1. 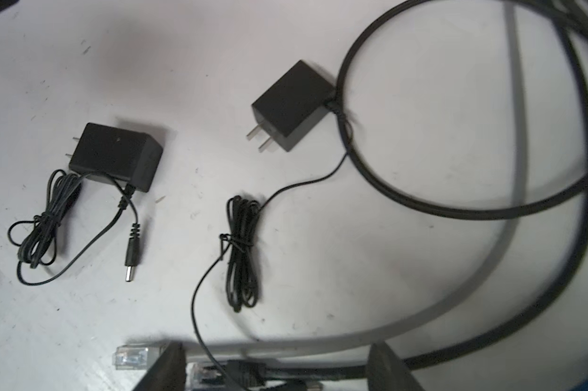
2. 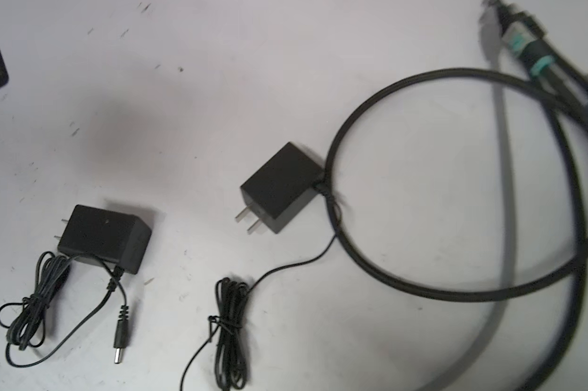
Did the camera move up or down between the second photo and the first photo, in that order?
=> down
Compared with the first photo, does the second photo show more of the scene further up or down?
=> up
